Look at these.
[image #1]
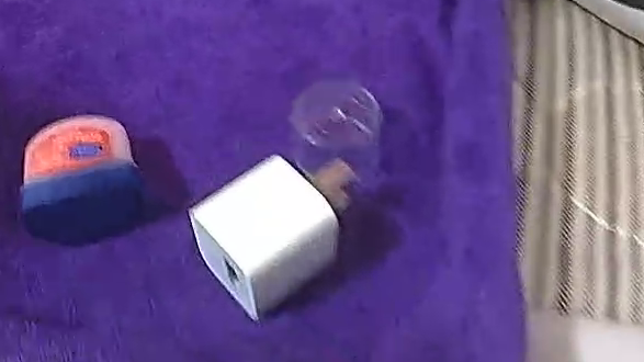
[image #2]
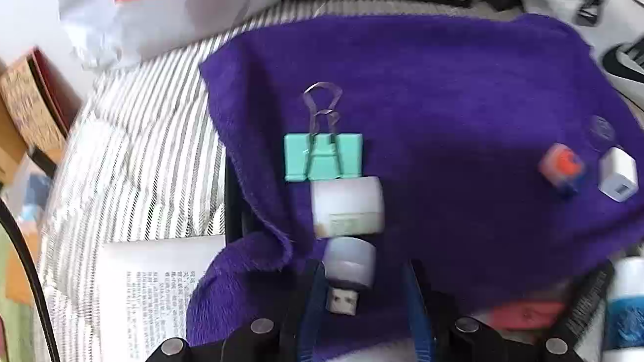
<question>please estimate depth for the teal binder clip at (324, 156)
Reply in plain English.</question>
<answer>The teal binder clip at (324, 156) lies at roughly 6.5 inches from the camera.</answer>
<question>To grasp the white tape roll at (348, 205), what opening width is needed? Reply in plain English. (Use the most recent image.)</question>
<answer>For the white tape roll at (348, 205), the width is 1.3 inches.</answer>
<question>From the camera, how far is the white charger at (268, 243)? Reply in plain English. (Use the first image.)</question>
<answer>Along the camera's viewing axis, the white charger at (268, 243) is 6.5 inches out.</answer>
